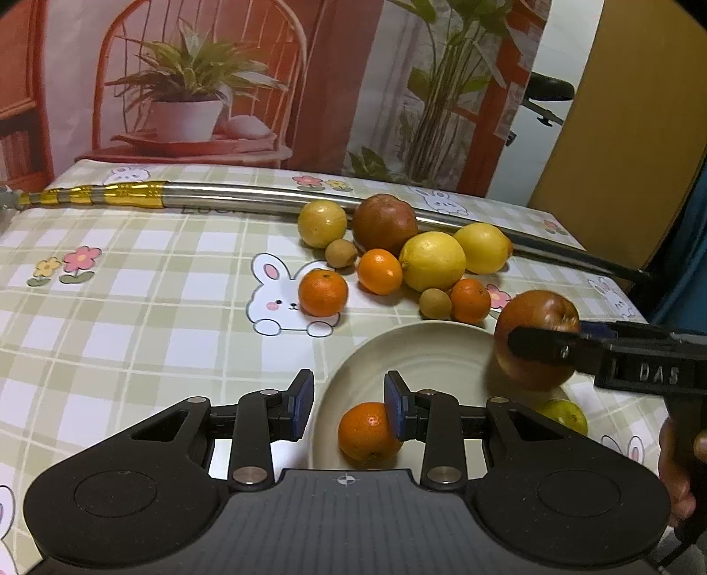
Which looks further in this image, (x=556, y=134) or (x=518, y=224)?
(x=556, y=134)

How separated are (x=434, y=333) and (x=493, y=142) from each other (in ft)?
2.088

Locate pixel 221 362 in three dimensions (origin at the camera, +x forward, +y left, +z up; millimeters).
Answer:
(192, 79, -40)

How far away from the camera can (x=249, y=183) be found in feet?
1.230

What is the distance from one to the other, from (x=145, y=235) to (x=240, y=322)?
0.474 feet

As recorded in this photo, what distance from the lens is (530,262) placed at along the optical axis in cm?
37.7

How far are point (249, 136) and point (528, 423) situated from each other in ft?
2.026

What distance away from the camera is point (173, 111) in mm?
459

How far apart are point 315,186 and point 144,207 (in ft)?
0.688

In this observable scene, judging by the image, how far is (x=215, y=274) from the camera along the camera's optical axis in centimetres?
24.7

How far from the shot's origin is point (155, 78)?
15.86 inches

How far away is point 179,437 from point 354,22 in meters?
0.624

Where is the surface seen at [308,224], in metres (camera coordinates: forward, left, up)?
(0.278, 0.034, 0.062)

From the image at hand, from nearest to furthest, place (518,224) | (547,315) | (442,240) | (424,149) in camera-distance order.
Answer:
(547,315) < (442,240) < (518,224) < (424,149)

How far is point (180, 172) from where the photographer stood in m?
0.371

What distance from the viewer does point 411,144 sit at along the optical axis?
62.3cm

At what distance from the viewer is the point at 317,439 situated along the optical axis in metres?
0.147

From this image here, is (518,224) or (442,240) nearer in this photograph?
(442,240)

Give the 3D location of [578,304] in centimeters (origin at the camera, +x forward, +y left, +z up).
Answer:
(33.4, -28.5, -1.0)

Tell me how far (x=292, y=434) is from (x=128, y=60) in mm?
633

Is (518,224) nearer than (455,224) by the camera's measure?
No

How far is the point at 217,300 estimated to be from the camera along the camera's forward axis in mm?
228

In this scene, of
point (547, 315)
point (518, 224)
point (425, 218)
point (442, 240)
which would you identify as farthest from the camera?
point (518, 224)
